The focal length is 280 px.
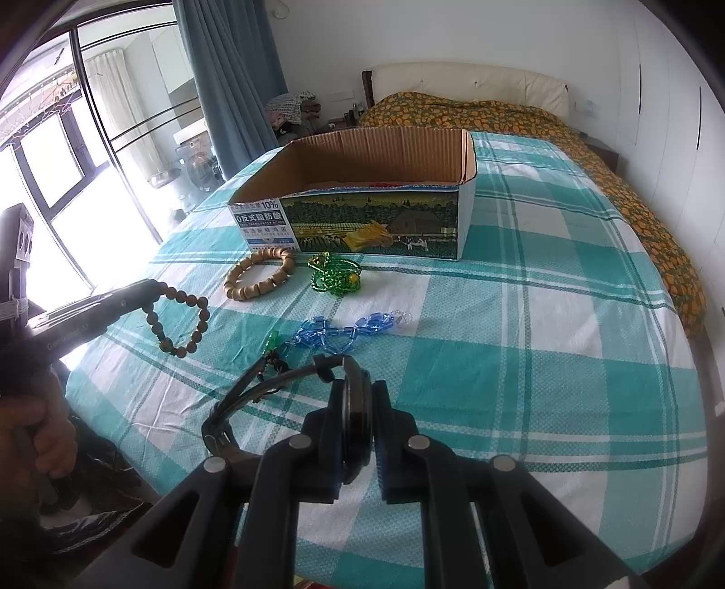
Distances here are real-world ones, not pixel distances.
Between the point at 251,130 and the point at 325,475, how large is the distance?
2103mm

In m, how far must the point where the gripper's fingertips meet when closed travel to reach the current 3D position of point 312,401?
0.089

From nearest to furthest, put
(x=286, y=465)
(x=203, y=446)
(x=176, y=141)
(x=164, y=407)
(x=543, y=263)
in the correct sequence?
(x=286, y=465) < (x=203, y=446) < (x=164, y=407) < (x=543, y=263) < (x=176, y=141)

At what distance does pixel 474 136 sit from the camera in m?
0.568

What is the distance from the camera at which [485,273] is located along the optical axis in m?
0.257

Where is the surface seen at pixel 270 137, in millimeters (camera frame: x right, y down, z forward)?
(-637, -1295, 1686)

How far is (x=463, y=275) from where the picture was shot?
261 millimetres

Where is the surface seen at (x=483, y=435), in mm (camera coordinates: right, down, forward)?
(86, 83, 163)

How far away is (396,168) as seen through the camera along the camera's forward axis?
398mm

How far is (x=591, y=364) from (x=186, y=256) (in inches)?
22.19

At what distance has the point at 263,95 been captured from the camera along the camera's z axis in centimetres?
183.0

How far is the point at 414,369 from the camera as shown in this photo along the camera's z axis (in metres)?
0.208

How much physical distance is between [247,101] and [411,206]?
198.4cm

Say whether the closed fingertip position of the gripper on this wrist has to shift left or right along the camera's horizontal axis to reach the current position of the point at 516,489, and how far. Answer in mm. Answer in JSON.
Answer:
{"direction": "right", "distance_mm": 37}

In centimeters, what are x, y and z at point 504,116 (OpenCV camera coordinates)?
(107.1, -143.5, 143.1)

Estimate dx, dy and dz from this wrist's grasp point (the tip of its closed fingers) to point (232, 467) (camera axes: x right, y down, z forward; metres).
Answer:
(-0.036, 0.007, -0.066)

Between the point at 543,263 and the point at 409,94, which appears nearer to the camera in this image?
the point at 543,263

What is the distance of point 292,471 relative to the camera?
2.44 inches

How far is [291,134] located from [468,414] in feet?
8.081

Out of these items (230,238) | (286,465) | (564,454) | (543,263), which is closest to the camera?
(286,465)

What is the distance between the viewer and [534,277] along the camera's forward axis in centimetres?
24.1

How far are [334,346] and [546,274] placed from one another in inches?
8.91

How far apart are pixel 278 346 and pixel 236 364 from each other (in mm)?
47

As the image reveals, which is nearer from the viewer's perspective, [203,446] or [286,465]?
[286,465]

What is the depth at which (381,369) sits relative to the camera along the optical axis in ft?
0.699

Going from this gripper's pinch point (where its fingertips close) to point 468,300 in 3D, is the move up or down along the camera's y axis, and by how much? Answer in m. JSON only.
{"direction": "up", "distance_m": 0.049}

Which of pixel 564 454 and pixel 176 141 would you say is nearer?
pixel 564 454
